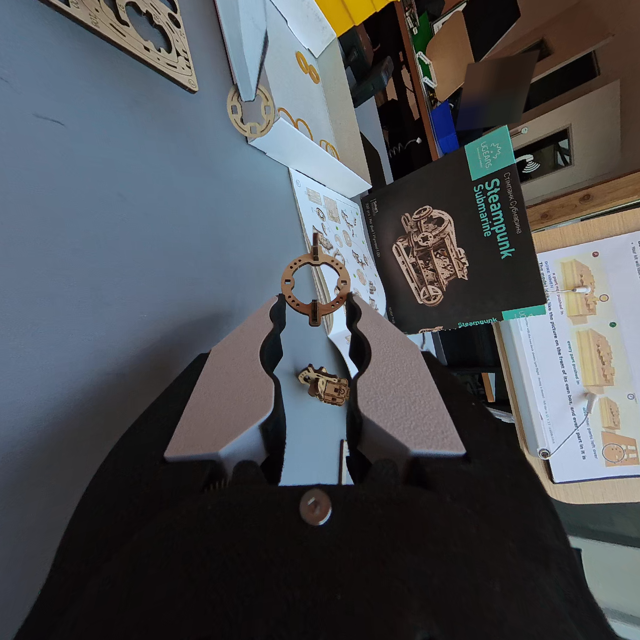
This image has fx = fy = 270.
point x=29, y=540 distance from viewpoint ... 0.08 m
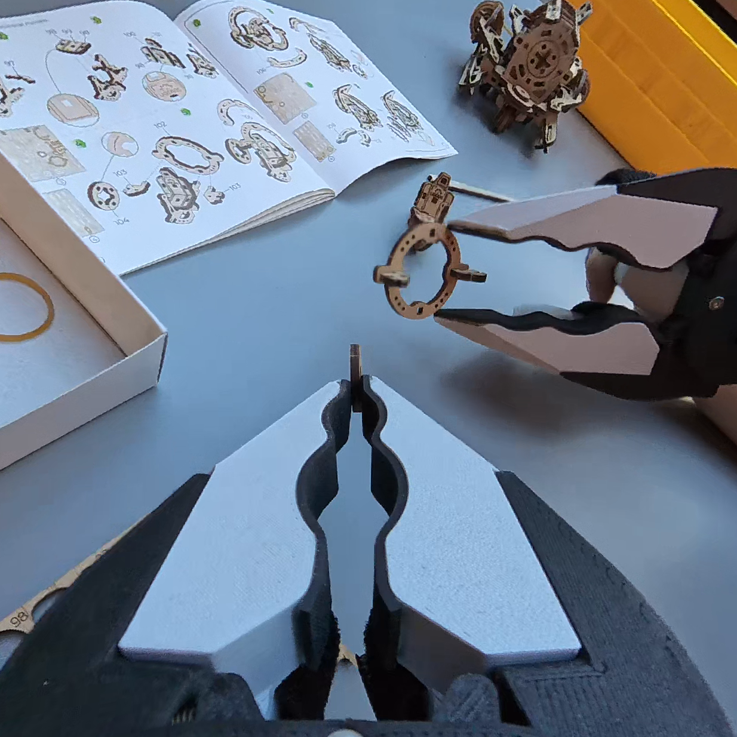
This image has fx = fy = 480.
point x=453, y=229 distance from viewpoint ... 0.21 m
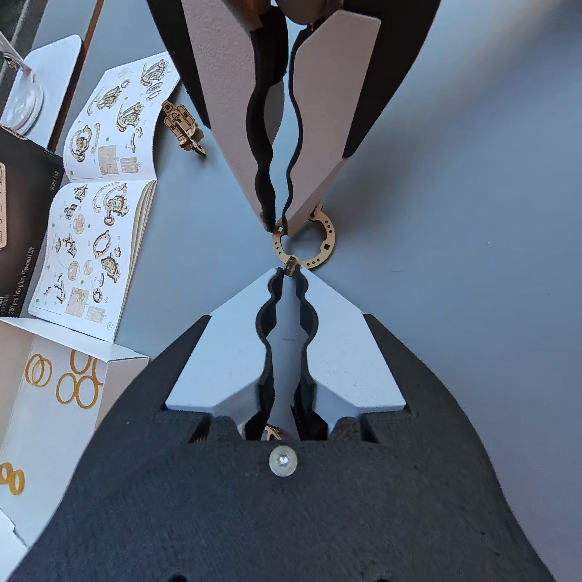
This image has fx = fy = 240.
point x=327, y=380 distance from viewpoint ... 0.07 m
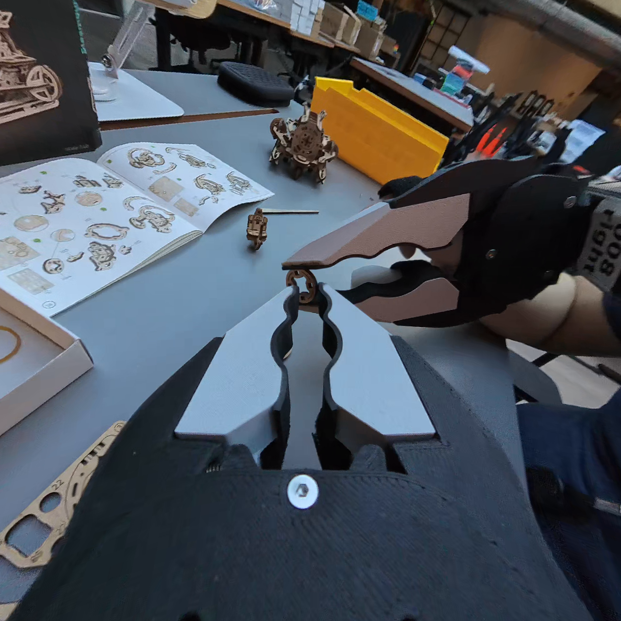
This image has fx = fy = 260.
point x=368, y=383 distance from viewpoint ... 0.08 m
